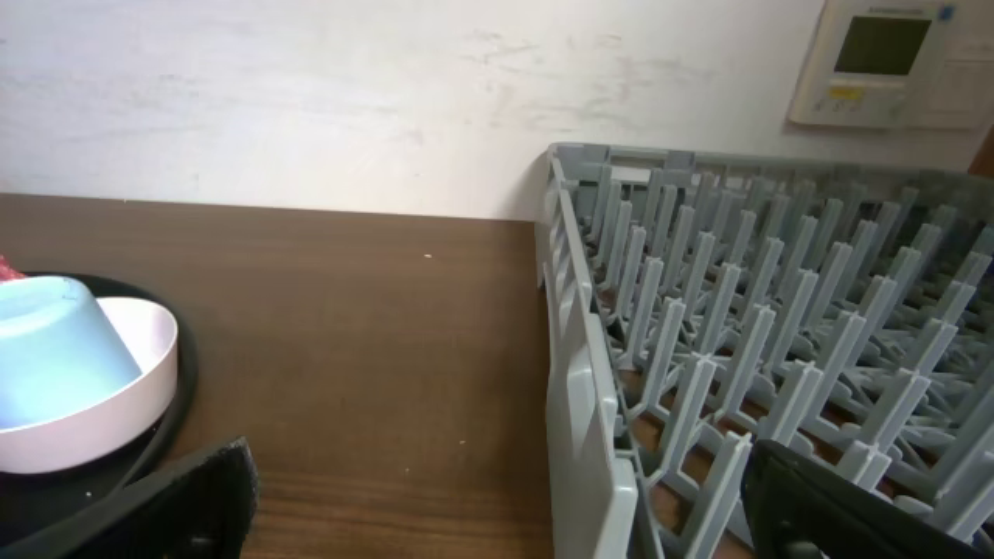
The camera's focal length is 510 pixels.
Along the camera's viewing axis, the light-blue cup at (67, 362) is twenty-six centimetres out.
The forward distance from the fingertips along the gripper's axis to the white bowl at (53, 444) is thirteen centimetres.
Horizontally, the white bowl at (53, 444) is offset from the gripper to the left.
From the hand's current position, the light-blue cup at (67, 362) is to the left.
